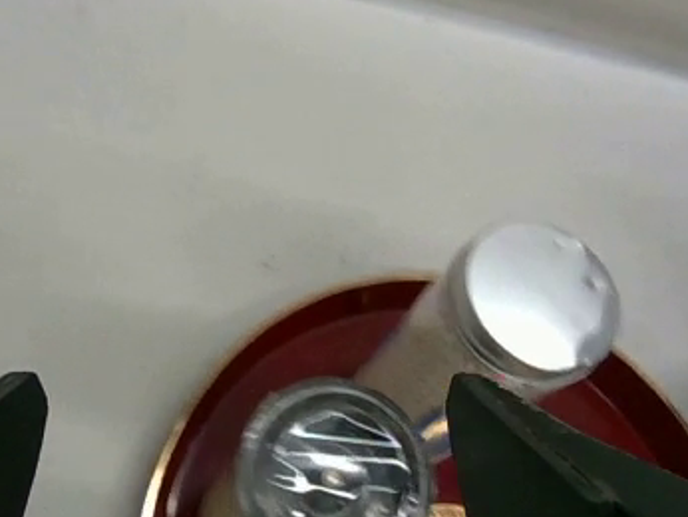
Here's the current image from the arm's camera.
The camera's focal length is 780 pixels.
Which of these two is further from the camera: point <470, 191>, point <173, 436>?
point <470, 191>
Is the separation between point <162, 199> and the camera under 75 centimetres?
yes
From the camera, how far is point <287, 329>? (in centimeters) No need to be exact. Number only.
39
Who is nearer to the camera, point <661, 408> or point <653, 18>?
point <661, 408>
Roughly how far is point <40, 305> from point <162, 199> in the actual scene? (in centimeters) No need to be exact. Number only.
9
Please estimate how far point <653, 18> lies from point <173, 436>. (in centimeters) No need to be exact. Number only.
47
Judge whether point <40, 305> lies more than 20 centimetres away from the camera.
yes
